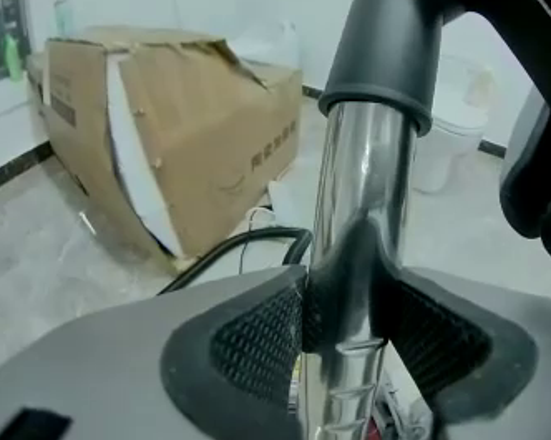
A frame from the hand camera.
1. camera to the spot at x=161, y=136 distance pls
In inches, please. Answer in JSON.
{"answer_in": 20.5}
2. In this picture, how far from the camera is the spot at x=253, y=244 in inches? Answer in JSON.
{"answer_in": 36.3}
3. How far does the spot at x=133, y=132 lie from the point of view of this shot in inches? Answer in JSON.
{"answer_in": 19.0}
4. How much distance separates the camera from the spot at x=445, y=206 in inches? Answer in JSON.
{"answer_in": 39.7}
5. What's the camera depth reading for the spot at x=191, y=42 in inches? Answer in JSON.
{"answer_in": 19.3}
6. Depth to the spot at x=253, y=241, please. In inches, please. Answer in JSON.
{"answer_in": 36.6}
